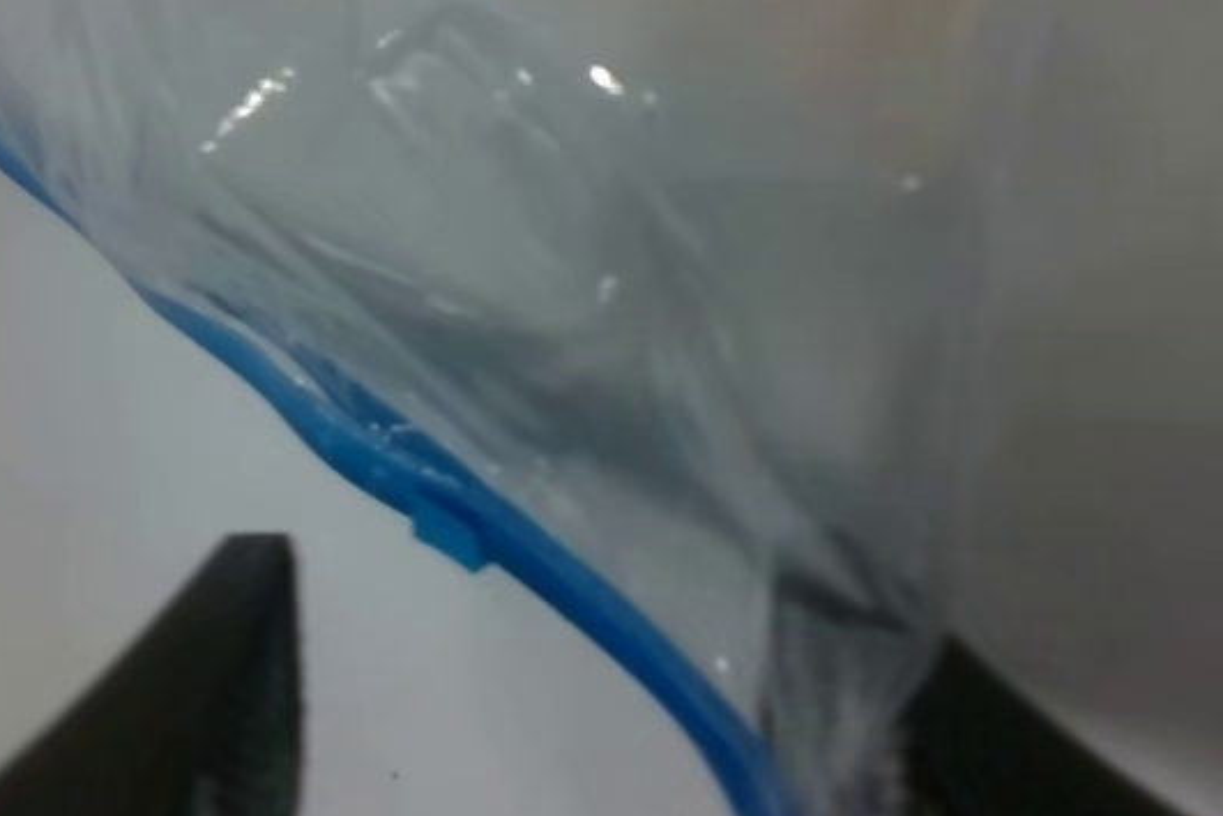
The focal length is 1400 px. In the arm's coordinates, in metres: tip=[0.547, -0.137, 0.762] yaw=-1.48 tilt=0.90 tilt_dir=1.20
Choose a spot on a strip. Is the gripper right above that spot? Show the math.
Strip: pixel (325, 409)
Where the gripper would land: (772, 552)
Offset right in the picture ~ -0.075 m
Offset up in the picture ~ 0.007 m
Picture right, in the arm's axes = (cos(yaw), sin(yaw)) = (cos(-1.48), sin(-1.48)) = (0.091, -0.996)
Picture up, in the arm's axes = (-sin(yaw), cos(yaw)) = (0.996, 0.091)
Move = offset right * picture right + offset up * picture up = -0.075 * (0.091, -0.996) + 0.007 * (0.996, 0.091) = (0.000, 0.075) m
Target = tip + move = (0.547, -0.137) + (0.000, 0.075) = (0.547, -0.062) m
Distance to move = sqrt(0.000**2 + 0.075**2) = 0.075 m
Lined up (within 0.02 m)? 0.075 >= 0.02, so no
